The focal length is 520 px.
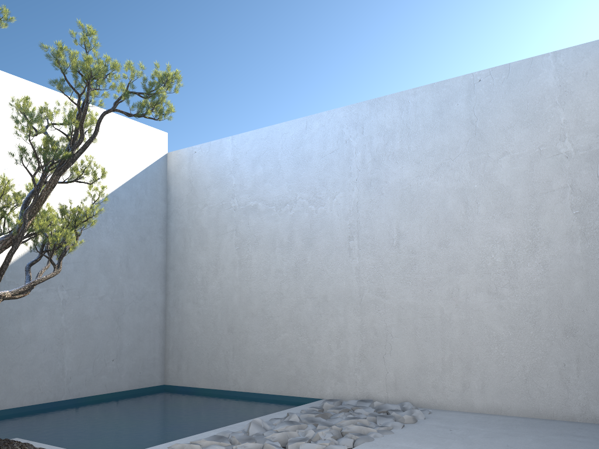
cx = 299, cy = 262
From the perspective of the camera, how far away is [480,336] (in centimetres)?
407

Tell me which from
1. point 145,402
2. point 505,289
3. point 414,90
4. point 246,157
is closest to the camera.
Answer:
point 505,289

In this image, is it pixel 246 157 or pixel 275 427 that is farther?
pixel 246 157

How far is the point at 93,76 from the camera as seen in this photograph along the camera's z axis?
3.06 meters

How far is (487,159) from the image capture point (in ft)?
13.6

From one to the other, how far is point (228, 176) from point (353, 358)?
243 centimetres

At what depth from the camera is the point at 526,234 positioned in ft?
13.0

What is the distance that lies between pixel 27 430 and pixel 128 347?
179 centimetres

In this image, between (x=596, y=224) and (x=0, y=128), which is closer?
(x=596, y=224)

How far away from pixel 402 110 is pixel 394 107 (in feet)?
0.28

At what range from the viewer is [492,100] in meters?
4.17

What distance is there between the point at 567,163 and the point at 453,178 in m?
0.85

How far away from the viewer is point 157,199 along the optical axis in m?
6.08

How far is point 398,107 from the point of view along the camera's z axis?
4.62 meters

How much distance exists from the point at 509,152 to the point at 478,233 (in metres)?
0.67

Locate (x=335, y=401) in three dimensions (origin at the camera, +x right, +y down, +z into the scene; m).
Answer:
(0.31, 1.20, 4.43)

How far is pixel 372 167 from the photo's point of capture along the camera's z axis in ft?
15.5

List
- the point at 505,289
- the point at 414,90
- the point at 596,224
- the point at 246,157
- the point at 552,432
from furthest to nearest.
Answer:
the point at 246,157, the point at 414,90, the point at 505,289, the point at 596,224, the point at 552,432

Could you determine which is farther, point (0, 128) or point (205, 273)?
point (205, 273)

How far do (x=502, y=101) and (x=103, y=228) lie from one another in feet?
13.1

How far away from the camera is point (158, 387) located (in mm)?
5896

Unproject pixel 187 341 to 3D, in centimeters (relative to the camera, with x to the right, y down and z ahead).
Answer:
(-126, 89, 583)

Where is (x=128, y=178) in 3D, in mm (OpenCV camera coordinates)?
(-1899, -933, 5744)
